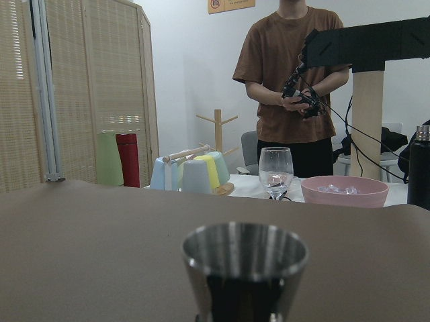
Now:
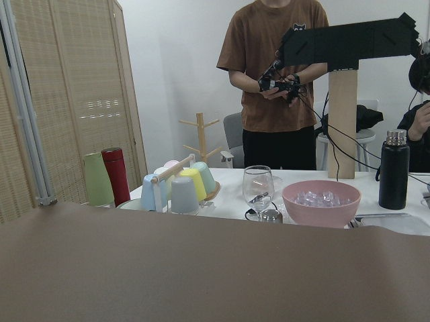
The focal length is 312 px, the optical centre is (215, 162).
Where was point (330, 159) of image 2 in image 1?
[353, 165]
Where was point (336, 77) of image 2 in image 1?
[361, 79]
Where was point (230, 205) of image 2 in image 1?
hidden
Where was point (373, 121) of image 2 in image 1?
[397, 144]
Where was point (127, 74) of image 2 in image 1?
[150, 85]
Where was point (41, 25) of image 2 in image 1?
[71, 25]
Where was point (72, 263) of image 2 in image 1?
[71, 221]
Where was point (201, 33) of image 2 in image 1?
[224, 53]
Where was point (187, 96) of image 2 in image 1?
[206, 113]
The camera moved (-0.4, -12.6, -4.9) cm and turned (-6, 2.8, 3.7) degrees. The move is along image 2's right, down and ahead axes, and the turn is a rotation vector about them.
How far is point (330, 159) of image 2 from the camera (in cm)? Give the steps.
In image 1: (353, 165)
Lens distortion: small
With the camera's turn undone = (353, 165) rotated by (6, -2.8, -3.7) degrees = (335, 124)
Shift in y = 124 - 159 = -35 px
Pixels from centre = 124 - 162 = -38 px
Depth = (focal length × move down - pixels from centre × move ahead) / shift = (312 × (-12.6) - (-38) × (-4.9)) / (-35) = (-3931.2 - 186.2) / (-35) = -4117.4 / (-35) = 117.6 cm
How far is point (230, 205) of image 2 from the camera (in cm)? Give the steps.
In image 1: hidden, so can't triangulate
Estimated depth ≈ 101.9 cm
